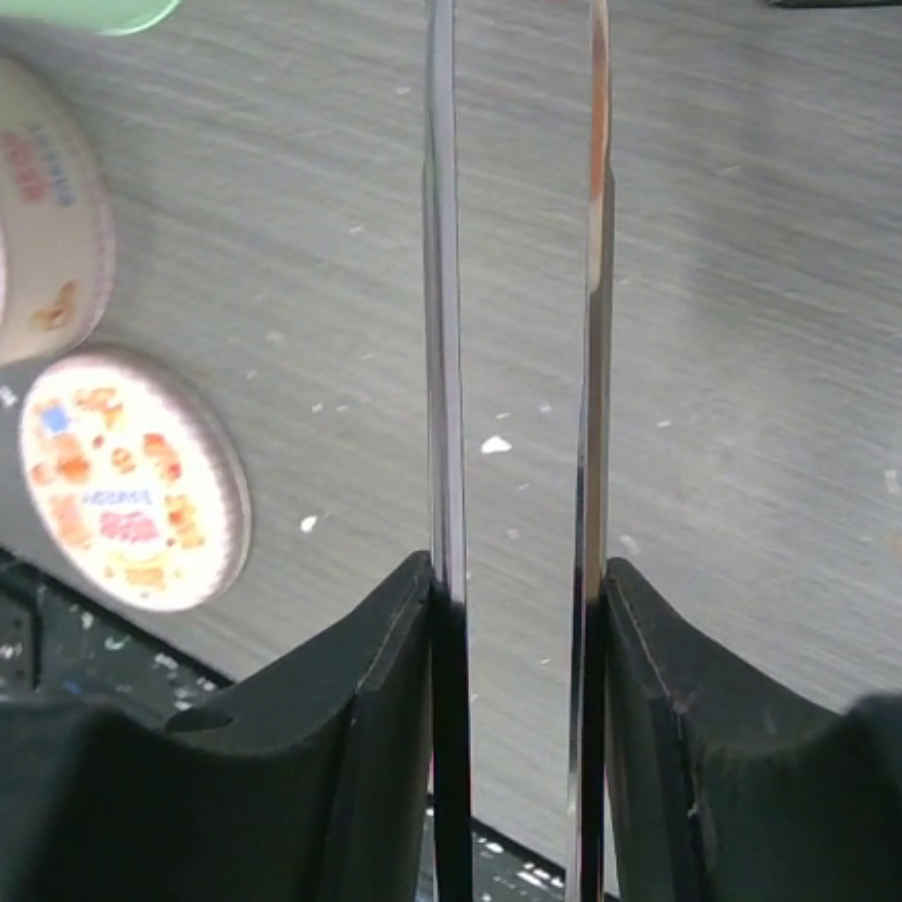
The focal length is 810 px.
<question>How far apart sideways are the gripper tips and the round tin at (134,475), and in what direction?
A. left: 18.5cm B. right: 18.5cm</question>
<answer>A.</answer>
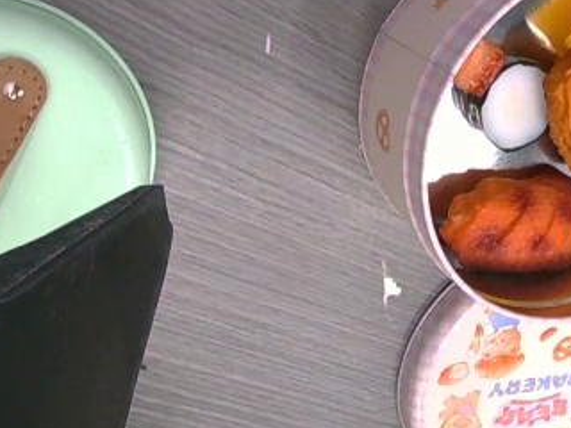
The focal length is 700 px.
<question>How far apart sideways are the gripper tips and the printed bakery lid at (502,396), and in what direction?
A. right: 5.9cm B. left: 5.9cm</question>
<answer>A.</answer>
